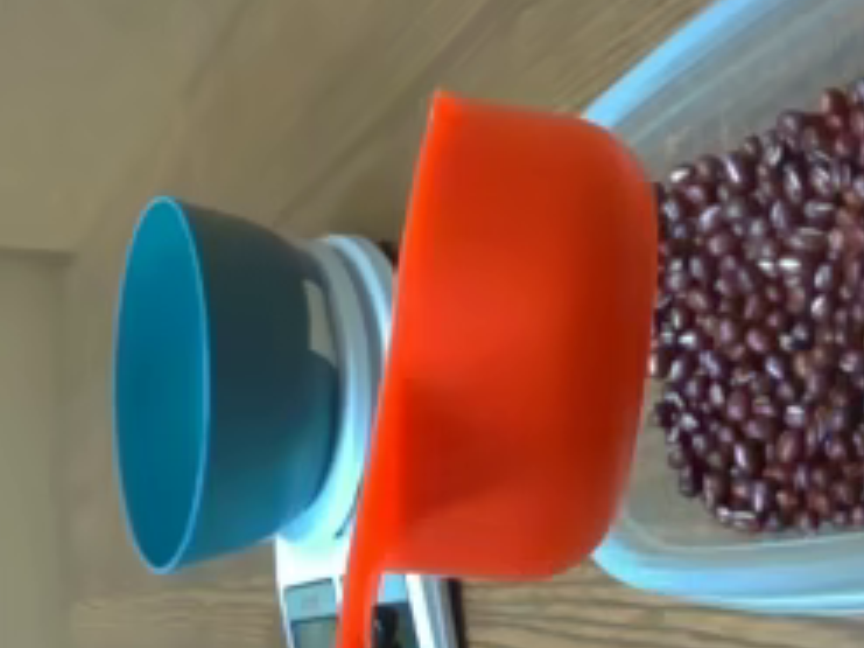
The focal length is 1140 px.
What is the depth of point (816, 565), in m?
0.205
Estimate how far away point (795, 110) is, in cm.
25.4
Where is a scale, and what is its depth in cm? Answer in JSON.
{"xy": [351, 306], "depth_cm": 48.6}
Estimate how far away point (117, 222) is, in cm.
105.9
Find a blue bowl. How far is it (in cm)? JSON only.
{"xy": [225, 383], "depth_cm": 43.9}
